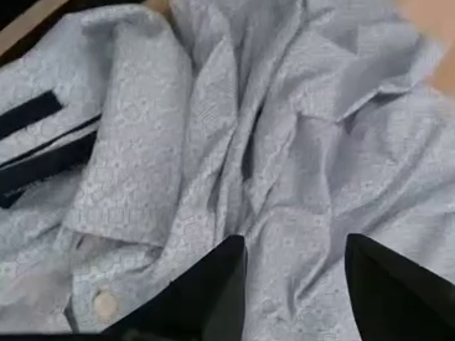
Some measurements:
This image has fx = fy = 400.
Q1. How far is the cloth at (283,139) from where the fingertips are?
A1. Looks like 0.143 m.

